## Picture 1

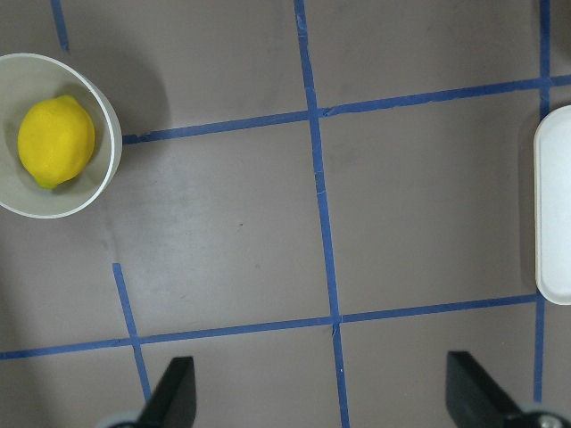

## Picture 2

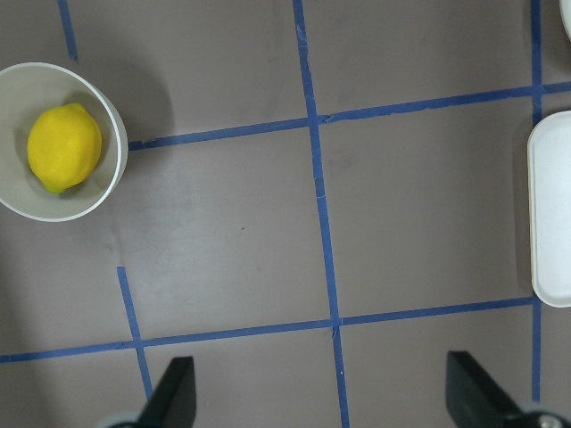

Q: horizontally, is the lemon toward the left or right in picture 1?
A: Left.
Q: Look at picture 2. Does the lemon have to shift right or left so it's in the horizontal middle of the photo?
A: Right.
